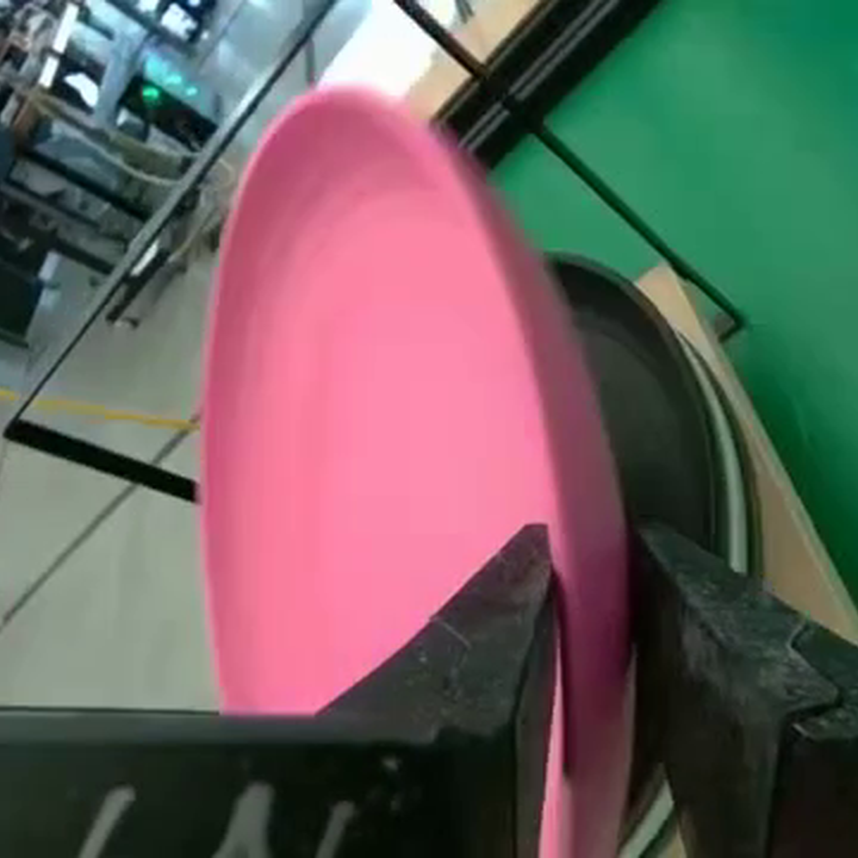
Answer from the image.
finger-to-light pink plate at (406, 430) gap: 3.5 inches
